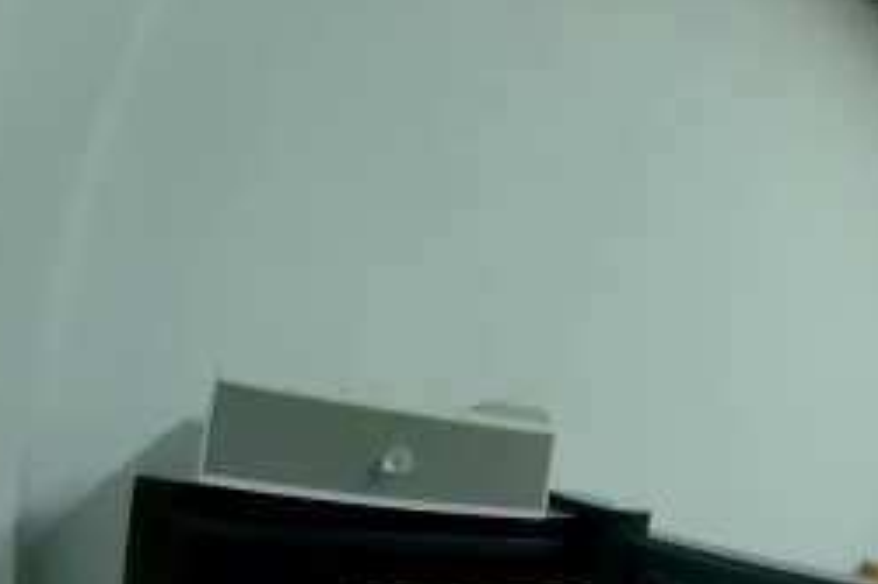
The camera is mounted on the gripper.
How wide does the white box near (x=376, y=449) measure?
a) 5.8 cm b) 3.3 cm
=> a)
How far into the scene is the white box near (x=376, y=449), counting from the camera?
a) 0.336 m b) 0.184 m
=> a)
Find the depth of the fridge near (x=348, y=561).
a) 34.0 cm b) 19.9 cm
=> a)
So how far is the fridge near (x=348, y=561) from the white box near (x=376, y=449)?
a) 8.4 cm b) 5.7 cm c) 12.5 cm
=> a)
